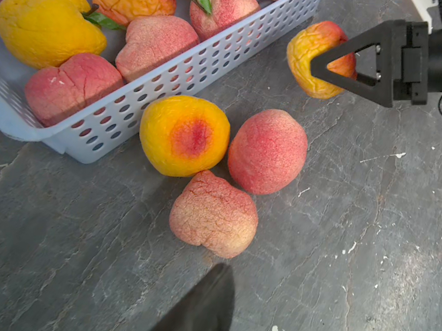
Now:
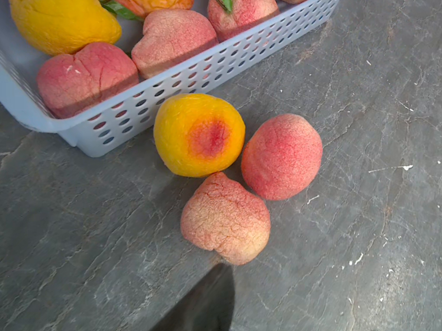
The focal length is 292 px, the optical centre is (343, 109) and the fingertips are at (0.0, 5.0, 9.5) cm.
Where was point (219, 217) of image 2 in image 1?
[203, 213]
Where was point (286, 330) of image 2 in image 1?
[280, 319]
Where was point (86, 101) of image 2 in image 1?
[72, 110]
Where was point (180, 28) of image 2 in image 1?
[160, 33]
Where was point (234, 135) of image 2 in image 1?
[216, 133]
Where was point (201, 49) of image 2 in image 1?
[180, 51]
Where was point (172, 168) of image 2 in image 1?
[159, 169]
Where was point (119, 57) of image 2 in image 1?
[102, 65]
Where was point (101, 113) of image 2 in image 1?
[83, 119]
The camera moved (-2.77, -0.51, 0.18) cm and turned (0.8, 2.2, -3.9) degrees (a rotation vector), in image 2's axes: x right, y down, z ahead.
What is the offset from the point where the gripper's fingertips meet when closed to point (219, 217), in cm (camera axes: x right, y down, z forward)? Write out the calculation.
In image 1: (203, 213)
Lens distortion: small
Without the rotation = (203, 213) rotated by (-0.8, -2.2, 3.9) degrees = (181, 209)
Disparity in x = 181 - 219 = -38 px
Pixels from centre = 181 - 343 = -162 px
Depth = (focal length * move right - pixels from centre * move ahead) / disparity = (292 * (-2.77) - (-162) * 0.18) / (-38) = (-808.84 - (-29.16)) / (-38) = -779.68 / (-38) = 20.5 cm
Right of the camera ~ -8.8 cm
Down from the camera ~ 7.1 cm
Offset = (right, down, depth) - fingertips = (-8.8, 7.1, 20.5) - (0.0, 5.0, 9.5) = (-8.8, 2.1, 11.0) cm
Between the fingers? no
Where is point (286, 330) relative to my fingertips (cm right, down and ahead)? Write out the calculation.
In image 1: (280, 319)
Lens distortion: small
Without the rotation = (280, 319) rotated by (-0.8, -2.2, 3.9) degrees = (253, 322)
Disparity in x = 253 - 286 = -33 px
Pixels from centre = 253 - 343 = -90 px
Depth = (focal length * move right - pixels from centre * move ahead) / disparity = (292 * (-2.77) - (-90) * 0.18) / (-33) = (-808.84 - (-16.2)) / (-33) = -792.64 / (-33) = 24.0 cm
Right of the camera ~ -4.7 cm
Down from the camera ~ 17.1 cm
Offset = (right, down, depth) - fingertips = (-4.7, 17.1, 24.0) - (0.0, 5.0, 9.5) = (-4.7, 12.1, 14.5) cm
Between the fingers? no
